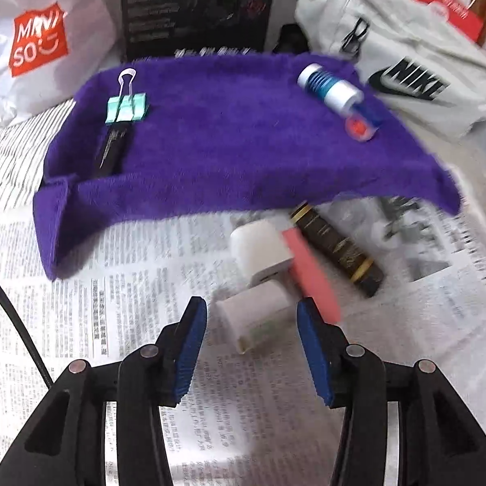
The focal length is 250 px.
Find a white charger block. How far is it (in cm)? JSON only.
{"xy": [261, 253], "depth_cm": 13.2}
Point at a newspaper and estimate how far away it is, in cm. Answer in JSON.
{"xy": [252, 420], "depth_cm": 10.6}
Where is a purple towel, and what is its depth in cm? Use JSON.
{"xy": [229, 134], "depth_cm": 20.7}
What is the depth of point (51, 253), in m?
0.115
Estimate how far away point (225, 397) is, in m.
0.112
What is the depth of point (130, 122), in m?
0.195
